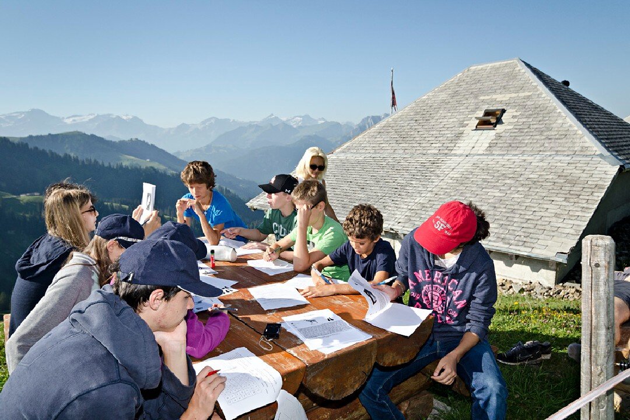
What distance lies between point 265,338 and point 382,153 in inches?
738

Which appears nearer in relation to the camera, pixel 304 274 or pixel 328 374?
pixel 328 374

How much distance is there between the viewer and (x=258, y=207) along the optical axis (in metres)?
21.3

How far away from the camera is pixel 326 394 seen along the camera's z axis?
2631mm

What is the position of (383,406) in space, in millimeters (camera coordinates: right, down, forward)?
(519, 1490, 3090)

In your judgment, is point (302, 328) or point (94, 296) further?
point (302, 328)

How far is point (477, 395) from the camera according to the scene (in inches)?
117

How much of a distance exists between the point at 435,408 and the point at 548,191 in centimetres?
1250

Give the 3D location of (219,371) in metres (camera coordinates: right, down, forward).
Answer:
(-0.55, 0.93, 2.36)

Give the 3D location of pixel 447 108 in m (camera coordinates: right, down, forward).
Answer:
(6.76, -5.18, 20.89)

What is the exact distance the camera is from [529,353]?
4.61 m

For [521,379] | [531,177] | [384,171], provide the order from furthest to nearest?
1. [384,171]
2. [531,177]
3. [521,379]

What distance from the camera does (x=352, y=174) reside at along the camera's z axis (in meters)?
20.2

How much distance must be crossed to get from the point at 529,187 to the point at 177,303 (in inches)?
594

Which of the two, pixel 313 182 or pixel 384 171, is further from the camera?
pixel 384 171

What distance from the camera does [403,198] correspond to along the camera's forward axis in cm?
1711

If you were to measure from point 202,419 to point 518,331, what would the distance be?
17.6 ft

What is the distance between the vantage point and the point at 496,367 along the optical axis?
10.2 ft

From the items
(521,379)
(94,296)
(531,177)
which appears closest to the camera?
(94,296)

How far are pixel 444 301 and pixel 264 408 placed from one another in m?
1.86

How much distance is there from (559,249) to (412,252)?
9.93 metres

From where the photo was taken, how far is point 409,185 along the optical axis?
58.1ft

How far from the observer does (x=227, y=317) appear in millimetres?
2857
